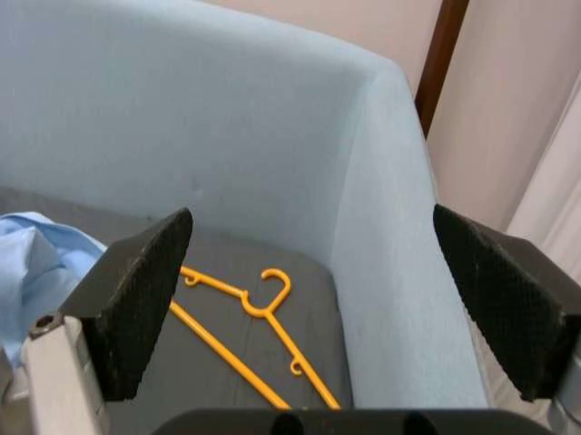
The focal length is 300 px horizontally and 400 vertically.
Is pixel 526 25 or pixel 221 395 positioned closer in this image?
pixel 221 395

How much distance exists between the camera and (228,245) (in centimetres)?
64.6

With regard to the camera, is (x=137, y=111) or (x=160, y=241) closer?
(x=160, y=241)

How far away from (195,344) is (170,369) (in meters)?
0.045

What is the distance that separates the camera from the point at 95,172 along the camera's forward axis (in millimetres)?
702

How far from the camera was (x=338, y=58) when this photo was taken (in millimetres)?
620

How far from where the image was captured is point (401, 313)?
14.02 inches

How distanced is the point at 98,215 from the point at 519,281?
818 millimetres

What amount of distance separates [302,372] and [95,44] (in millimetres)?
648

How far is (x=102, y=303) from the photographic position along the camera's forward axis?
7.1 cm

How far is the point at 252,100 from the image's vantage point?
63.5cm

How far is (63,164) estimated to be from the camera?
0.701 meters

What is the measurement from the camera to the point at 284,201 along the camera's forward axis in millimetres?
702

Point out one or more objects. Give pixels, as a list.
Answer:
- hanger (254, 330)
- shirt (36, 263)

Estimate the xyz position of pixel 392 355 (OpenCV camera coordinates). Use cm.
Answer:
(12.7, 12.4, 35.3)

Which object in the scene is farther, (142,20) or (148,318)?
(142,20)

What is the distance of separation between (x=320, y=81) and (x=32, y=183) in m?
0.732

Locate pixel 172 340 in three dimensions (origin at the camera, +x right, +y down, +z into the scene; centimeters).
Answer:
(-17.7, 14.1, 45.0)
